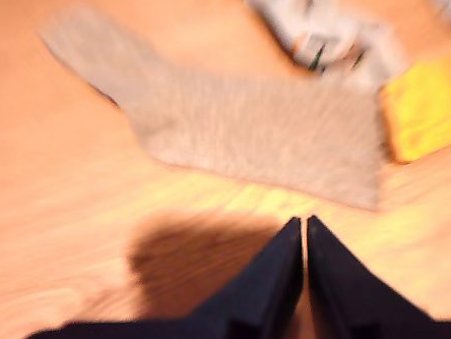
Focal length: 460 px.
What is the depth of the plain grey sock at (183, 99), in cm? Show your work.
Actual span: about 20.2 cm
Edge pixels: (73, 71), (386, 151)
Span in the image = sqrt((386 - 73)^2 + (151 - 71)^2) = 323 px
Depth = focal length * actual span / span in the image = 460 * 20.2 / 323 = 28.8 cm
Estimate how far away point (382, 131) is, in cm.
27.8
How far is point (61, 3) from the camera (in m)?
0.315
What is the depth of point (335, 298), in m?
0.087
